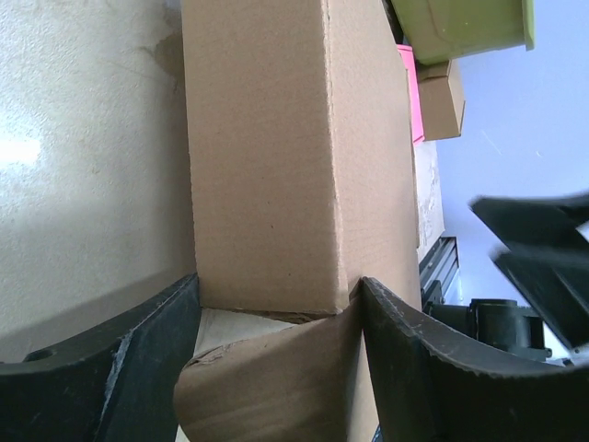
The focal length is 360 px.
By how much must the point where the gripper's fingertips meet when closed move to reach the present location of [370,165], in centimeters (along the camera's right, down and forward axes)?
(4.1, -5.2, 2.2)

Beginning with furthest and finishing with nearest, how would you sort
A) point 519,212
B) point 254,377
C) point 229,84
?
point 519,212 → point 229,84 → point 254,377

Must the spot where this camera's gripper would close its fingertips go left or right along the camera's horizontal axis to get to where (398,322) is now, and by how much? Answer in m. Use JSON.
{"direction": "right", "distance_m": 0.034}

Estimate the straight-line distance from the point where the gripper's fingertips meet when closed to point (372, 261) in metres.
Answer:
0.045

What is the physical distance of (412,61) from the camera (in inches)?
19.68

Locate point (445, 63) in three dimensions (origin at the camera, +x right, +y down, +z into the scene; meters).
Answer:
(0.219, -0.242, 0.536)

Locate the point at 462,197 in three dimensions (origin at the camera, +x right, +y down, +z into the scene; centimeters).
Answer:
(33.9, -5.5, 74.7)

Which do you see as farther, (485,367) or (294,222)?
(294,222)

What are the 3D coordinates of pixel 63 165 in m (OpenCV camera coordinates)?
(-0.098, -0.024, 0.146)

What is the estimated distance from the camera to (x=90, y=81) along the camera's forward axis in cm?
15.7

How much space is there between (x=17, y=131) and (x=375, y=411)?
18.0 centimetres

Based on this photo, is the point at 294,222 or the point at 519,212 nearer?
the point at 294,222

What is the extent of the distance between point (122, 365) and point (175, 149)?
138 millimetres

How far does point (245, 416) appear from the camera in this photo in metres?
0.109

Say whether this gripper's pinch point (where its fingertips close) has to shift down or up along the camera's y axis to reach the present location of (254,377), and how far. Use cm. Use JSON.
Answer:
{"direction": "down", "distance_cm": 2.3}

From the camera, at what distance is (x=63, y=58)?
0.148 meters

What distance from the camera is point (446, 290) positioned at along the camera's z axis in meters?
0.693

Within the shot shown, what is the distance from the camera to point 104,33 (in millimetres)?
163

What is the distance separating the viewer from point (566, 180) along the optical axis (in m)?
0.648

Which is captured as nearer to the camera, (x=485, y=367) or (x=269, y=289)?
(x=485, y=367)

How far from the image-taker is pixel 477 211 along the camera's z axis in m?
0.309

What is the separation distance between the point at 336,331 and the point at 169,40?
0.175 meters

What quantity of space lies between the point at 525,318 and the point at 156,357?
49.2cm

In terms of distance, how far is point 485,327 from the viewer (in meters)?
0.469

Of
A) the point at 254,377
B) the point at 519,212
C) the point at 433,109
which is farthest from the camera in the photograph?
the point at 433,109

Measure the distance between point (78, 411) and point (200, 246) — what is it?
76mm

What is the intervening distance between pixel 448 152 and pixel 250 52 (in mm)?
696
